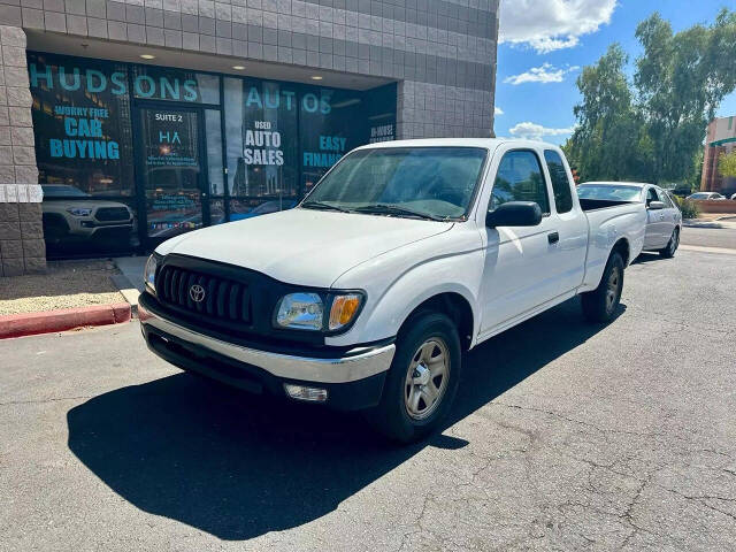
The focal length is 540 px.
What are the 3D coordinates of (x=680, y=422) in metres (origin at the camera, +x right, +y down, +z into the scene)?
(2.19, 1.03, 3.80)

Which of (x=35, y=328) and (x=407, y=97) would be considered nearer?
(x=35, y=328)

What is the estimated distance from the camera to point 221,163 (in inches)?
424

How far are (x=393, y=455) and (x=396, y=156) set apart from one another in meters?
2.43

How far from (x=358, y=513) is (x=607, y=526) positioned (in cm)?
122

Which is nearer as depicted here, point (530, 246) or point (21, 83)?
point (530, 246)

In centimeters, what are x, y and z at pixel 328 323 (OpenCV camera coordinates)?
(-21, 25, 282)

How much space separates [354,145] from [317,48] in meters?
2.92

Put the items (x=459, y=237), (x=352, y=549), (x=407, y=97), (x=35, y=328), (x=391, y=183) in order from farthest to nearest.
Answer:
1. (x=407, y=97)
2. (x=35, y=328)
3. (x=391, y=183)
4. (x=459, y=237)
5. (x=352, y=549)

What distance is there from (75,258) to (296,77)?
5350 millimetres

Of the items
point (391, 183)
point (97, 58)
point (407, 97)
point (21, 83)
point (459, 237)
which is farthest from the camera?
point (407, 97)

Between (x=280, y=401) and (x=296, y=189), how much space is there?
928 cm

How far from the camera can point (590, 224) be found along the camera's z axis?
5.39m

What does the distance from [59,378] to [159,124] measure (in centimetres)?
679

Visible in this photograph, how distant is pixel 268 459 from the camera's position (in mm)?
3213

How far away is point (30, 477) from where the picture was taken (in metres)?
2.98

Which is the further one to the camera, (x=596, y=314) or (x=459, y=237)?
(x=596, y=314)

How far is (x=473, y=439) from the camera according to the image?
11.5ft

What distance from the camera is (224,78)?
1052 centimetres

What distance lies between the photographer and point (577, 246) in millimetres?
5102

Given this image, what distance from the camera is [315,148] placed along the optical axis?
11883 millimetres

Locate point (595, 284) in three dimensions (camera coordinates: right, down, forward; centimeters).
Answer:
(241, 9, 576)

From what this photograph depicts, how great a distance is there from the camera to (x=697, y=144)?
2644 centimetres
